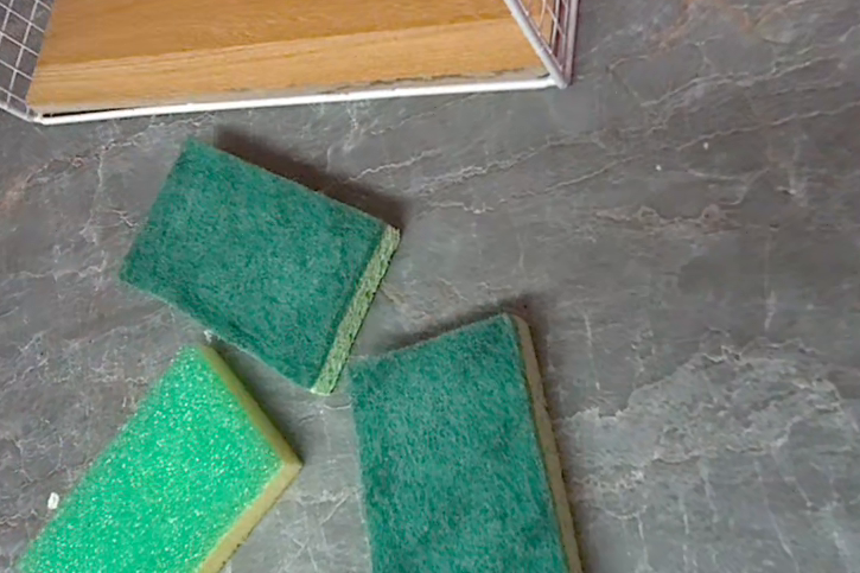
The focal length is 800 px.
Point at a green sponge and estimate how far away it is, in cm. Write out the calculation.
Location: (249, 252)
Edge pixels: (223, 340), (294, 183)
Apparent size = sqrt((294 - 223)^2 + (340 - 183)^2) = 172 px
True size: about 6.7 cm
Depth = focal length * true size / apparent size = 800 * 6.7 / 172 = 31.2 cm
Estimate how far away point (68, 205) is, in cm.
41.6
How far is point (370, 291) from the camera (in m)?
0.326
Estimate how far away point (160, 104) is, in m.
0.396
